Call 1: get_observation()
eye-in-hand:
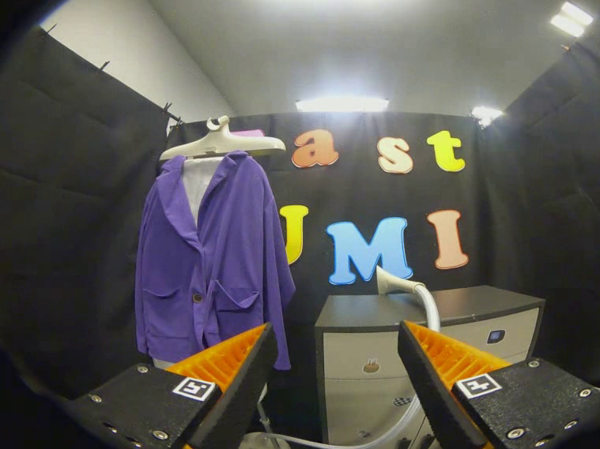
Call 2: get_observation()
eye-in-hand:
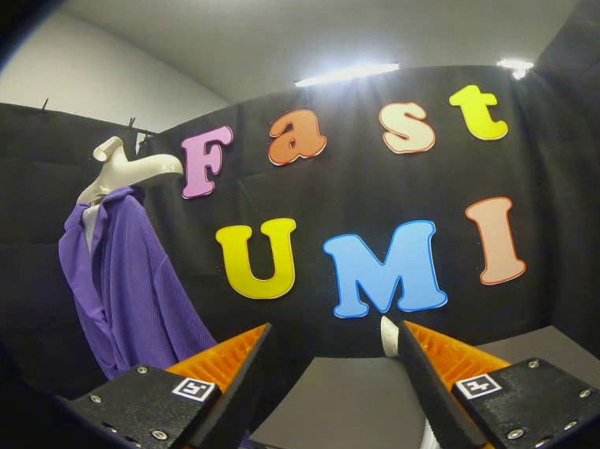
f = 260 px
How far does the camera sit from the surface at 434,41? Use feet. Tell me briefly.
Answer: I'd say 5.8 ft.
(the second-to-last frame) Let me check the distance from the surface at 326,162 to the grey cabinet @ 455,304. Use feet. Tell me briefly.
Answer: I get 3.1 ft.
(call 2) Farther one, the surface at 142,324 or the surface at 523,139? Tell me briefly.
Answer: That's the surface at 523,139.
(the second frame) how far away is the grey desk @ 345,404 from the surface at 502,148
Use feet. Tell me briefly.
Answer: Around 2.9 ft, point to point.
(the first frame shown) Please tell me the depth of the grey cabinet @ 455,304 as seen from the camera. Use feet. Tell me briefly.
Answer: It's about 1.6 ft away.
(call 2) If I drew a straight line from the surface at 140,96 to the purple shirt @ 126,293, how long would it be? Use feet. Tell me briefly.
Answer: roughly 7.9 ft
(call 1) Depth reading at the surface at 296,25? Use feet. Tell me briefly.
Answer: About 6.0 ft from the camera.
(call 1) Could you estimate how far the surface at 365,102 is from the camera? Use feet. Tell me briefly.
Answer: Close to 9.5 ft.
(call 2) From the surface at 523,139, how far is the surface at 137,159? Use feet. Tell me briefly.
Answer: About 5.8 ft apart.
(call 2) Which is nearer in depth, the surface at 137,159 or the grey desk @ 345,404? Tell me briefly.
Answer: The grey desk @ 345,404 is in front.
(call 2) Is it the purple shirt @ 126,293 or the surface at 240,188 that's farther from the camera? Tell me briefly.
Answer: Probably the surface at 240,188.
